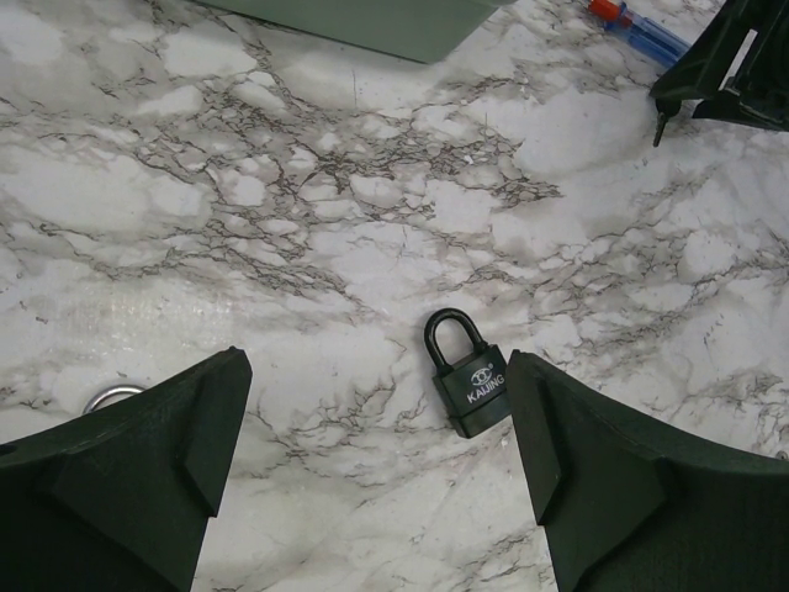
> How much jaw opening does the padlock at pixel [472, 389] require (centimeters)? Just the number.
5.3
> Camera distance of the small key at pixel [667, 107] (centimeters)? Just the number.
45.0
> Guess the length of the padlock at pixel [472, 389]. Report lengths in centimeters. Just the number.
8.9
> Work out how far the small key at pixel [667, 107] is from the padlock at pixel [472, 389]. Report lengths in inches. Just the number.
13.2
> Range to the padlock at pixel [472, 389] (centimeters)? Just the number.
33.9
